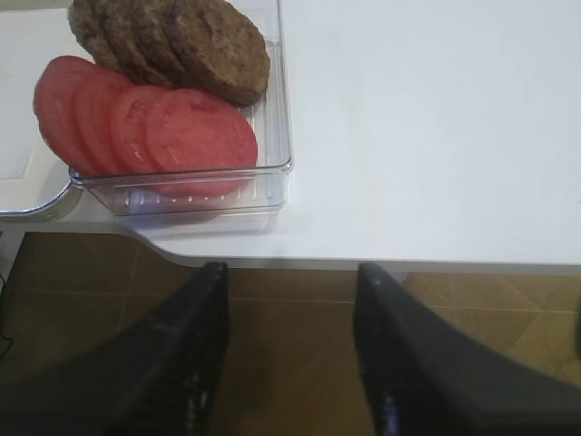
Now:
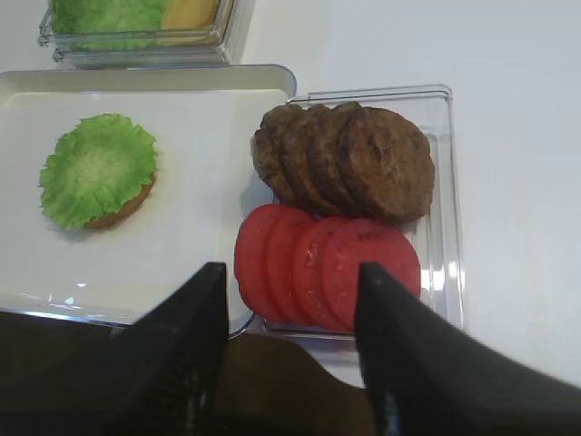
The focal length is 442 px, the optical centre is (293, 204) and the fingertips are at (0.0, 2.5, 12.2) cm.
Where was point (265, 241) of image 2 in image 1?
[74, 87]
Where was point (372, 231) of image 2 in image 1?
[205, 102]
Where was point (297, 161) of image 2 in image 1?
[119, 23]
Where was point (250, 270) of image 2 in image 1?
[52, 107]
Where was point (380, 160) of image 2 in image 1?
[212, 35]
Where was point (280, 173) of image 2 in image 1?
[100, 36]
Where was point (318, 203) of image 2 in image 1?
[143, 68]
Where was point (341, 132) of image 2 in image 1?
[170, 6]
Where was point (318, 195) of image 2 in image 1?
[143, 61]
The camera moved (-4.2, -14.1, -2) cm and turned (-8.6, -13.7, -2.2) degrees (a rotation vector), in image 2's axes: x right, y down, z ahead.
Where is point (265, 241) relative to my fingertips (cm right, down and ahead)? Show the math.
In image 1: (74, 87)
Lens distortion: small
Corrected for the turn = (74, 87) rotated by (8.6, 13.7, 2.2) degrees = (192, 19)
Parallax in y = 19 - 241 = -222 px
Pixels from centre = 19 - 204 = -185 px
Depth = (focal length * move down - pixels from centre * move ahead) / parallax = (442 * (-14.1) - (-185) * (-2)) / (-222) = (-6232.2 - 370) / (-222) = -6602.2 / (-222) = 29.7 cm
Right of the camera = (x - centre x) * depth / focal length = (265 - 293) * 29.7 / 442 = -1.9 cm
Down from the camera = (y - centre y) * depth / focal length = (241 - 204) * 29.7 / 442 = 2.5 cm
From the fingertips = (right, down, depth) - fingertips = (-1.9, 2.5, 29.7) - (0.0, 2.5, 12.2) = (-1.9, 0.0, 17.5) cm
Between the fingers? no
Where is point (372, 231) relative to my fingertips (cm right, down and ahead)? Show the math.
In image 1: (205, 102)
Lens distortion: small
Corrected for the turn = (205, 102) rotated by (8.6, 13.7, 2.2) degrees = (316, 30)
Parallax in y = 30 - 231 = -201 px
Pixels from centre = 30 - 204 = -174 px
Depth = (focal length * move down - pixels from centre * move ahead) / parallax = (442 * (-14.1) - (-174) * (-2)) / (-201) = (-6232.2 - 348) / (-201) = -6580.2 / (-201) = 32.7 cm
Right of the camera = (x - centre x) * depth / focal length = (372 - 293) * 32.7 / 442 = 5.8 cm
Down from the camera = (y - centre y) * depth / focal length = (231 - 204) * 32.7 / 442 = 2.0 cm
From the fingertips = (right, down, depth) - fingertips = (5.8, 2.0, 32.7) - (0.0, 2.5, 12.2) = (5.8, -0.5, 20.5) cm
Between the fingers? no
